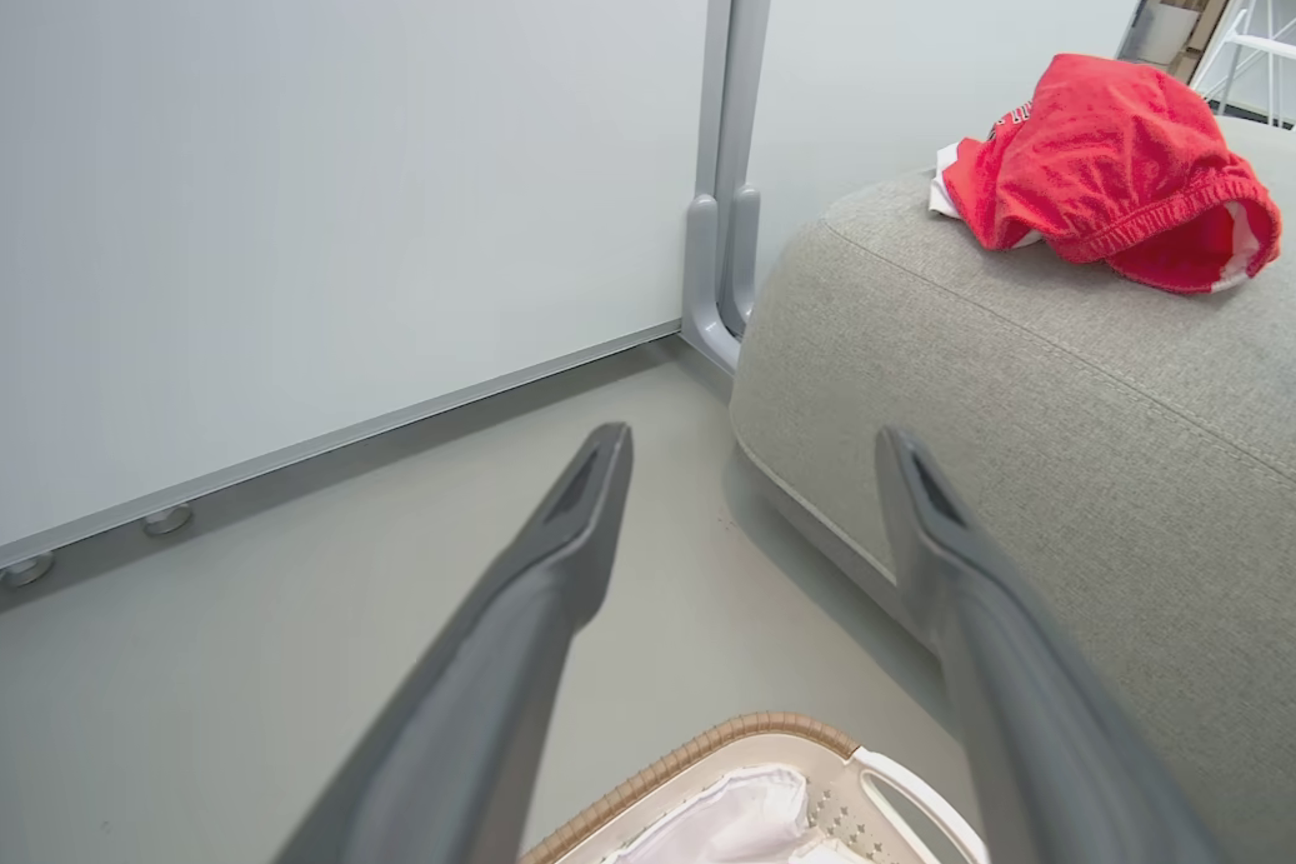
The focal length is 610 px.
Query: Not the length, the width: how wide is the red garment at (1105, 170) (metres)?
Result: about 0.116 m
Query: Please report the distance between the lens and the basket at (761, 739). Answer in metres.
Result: about 0.344 m
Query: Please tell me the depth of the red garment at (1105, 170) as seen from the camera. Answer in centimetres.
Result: about 33.6 cm
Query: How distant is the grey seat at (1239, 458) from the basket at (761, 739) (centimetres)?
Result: about 29.3 cm
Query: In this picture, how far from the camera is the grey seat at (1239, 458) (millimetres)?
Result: about 298 mm
